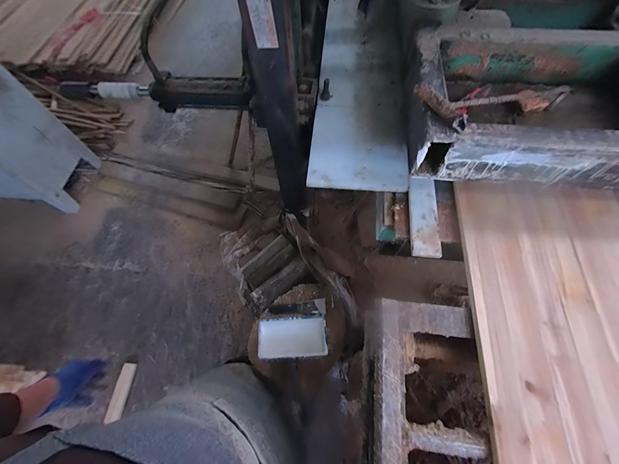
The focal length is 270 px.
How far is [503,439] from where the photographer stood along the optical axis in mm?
439

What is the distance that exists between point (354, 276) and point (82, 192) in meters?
1.923

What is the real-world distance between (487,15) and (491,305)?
2.236 ft

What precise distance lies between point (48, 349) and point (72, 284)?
0.342 m

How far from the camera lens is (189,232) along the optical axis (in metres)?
1.632

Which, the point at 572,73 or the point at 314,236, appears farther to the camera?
the point at 314,236

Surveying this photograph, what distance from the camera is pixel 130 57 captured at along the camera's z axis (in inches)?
83.83

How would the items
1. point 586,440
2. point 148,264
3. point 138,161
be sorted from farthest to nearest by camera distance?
point 138,161 → point 148,264 → point 586,440

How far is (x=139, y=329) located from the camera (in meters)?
1.407

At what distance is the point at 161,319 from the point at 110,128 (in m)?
1.538

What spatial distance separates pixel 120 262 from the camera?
1599 mm

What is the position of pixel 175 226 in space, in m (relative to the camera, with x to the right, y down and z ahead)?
(-0.796, -0.030, 1.609)

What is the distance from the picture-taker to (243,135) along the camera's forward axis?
154.8 cm

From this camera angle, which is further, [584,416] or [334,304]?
[334,304]

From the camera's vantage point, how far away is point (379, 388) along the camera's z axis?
19.17 inches

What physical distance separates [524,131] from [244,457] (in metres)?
0.691

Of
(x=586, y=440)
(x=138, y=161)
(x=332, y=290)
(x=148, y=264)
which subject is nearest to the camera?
(x=586, y=440)

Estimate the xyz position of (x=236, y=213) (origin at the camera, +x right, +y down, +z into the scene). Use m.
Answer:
(-0.456, -0.114, 1.705)

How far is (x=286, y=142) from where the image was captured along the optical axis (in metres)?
0.901

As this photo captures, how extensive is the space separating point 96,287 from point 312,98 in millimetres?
1527

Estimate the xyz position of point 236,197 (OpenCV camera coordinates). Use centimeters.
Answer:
(-45.9, -21.8, 170.9)

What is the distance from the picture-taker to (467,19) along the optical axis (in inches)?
25.58
